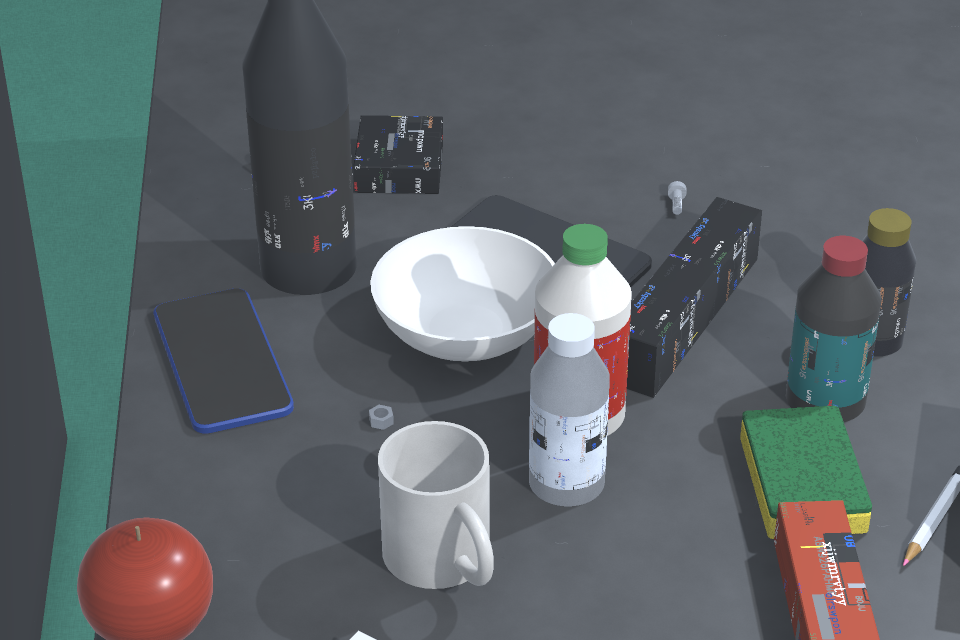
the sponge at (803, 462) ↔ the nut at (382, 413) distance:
0.30 metres
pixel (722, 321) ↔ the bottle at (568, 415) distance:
0.25 metres
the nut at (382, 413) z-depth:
1.45 metres
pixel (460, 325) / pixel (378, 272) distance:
0.07 metres
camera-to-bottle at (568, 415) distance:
1.33 metres
